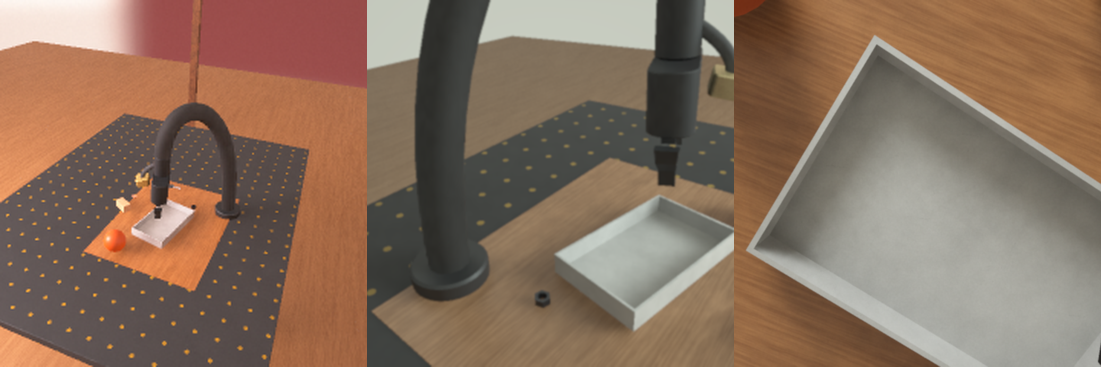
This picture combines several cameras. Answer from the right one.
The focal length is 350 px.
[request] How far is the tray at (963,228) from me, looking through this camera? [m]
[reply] Approximately 0.195 m.
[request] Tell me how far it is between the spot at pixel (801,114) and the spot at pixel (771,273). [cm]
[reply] 9.0 cm
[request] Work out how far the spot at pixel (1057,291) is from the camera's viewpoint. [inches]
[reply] 8.0 in, roughly.
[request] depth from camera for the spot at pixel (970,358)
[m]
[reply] I'd say 0.202 m.
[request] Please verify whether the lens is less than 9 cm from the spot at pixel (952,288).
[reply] No.
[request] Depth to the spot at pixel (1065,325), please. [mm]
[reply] Its depth is about 208 mm.
